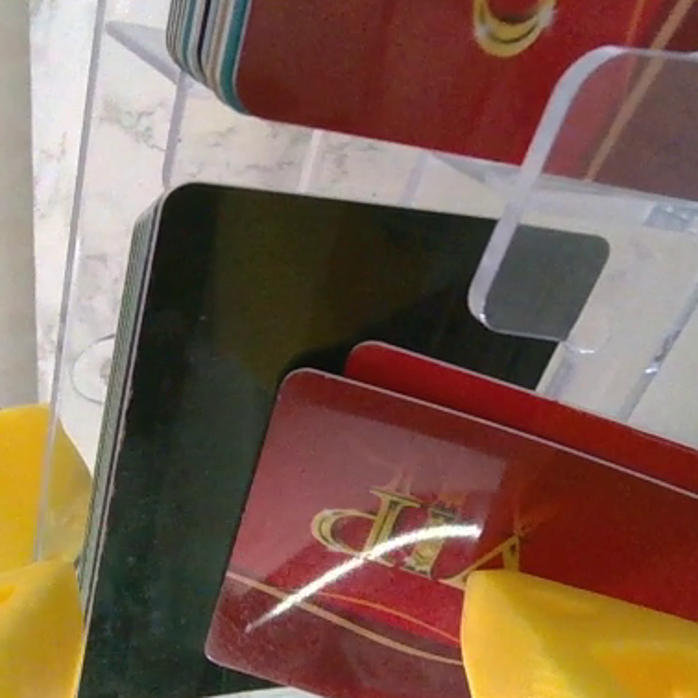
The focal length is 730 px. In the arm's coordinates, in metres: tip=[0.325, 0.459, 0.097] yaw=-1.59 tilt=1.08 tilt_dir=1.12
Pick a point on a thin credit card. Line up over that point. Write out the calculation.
Thin credit card: pixel (255, 287)
Going straight down, the gripper lands at: (273, 602)
Gap right in the picture ≈ 0.012 m, ignoring height (the point only appears left of the landing spot because of the viewpoint)
Gap up in the picture ≈ 0.041 m
Picture right, in the arm's axes = (cos(yaw), sin(yaw)) = (cos(-1.59), sin(-1.59)) = (-0.019, -1.000)
Picture up, in the arm's axes = (-sin(yaw), cos(yaw)) = (1.000, -0.019)
Move = gap right × picture right + gap up × picture up = 0.012 × (-0.019, -1.000) + 0.041 × (1.000, -0.019) = (0.041, -0.013) m
Target = tip + move = (0.325, 0.459) + (0.041, -0.013) = (0.366, 0.446) m
Distance to move = √(0.041² + (-0.013)²) = 0.043 m
Already lined up (within 0.02 m)? 0.043 ≥ 0.02, so no
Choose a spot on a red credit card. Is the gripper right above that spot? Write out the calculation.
Red credit card: pixel (386, 495)
Going straight down, the gripper lands at: (273, 602)
Gap right in the picture ≈ 0.015 m
Gap up in the picture ≈ 0.017 m
Picture right, in the arm's axes = (cos(yaw), sin(yaw)) = (cos(-1.59), sin(-1.59)) = (-0.019, -1.000)
Picture up, in the arm's axes = (-sin(yaw), cos(yaw)) = (1.000, -0.019)
Move = gap right × picture right + gap up × picture up = 0.015 × (-0.019, -1.000) + 0.017 × (1.000, -0.019) = (0.017, -0.015) m
Target = tip + move = (0.325, 0.459) + (0.017, -0.015) = (0.342, 0.444) m
Distance to move = √(0.017² + (-0.015)²) = 0.023 m
Lined up (within 0.02 m)? 0.023 ≥ 0.02, so no
